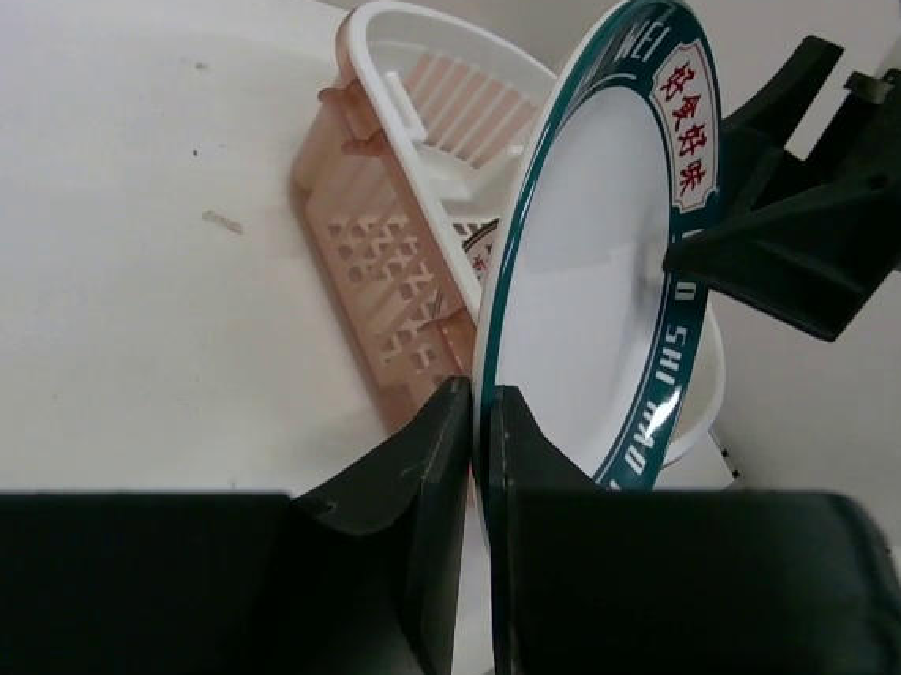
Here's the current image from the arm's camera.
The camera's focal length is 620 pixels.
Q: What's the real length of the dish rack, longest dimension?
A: 29.2 cm
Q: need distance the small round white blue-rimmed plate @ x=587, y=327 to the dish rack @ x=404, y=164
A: 21.1 cm
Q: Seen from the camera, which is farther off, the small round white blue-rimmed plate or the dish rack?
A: the dish rack
